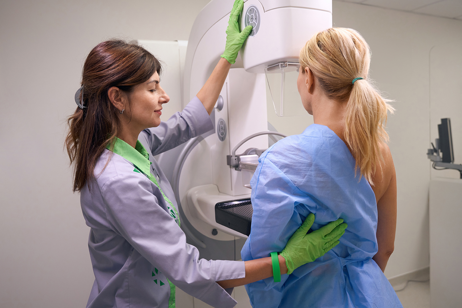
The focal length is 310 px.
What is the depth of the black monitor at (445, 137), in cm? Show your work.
Endpoints: (443, 118), (447, 162)
Physical span ≈ 36.8 cm
Span in the image = √((447 − 443)² + (162 − 118)²) = 44 px
Distance = focal length × physical span ÷ span in the image = 310 × 36.8 ÷ 44 = 259.3 cm
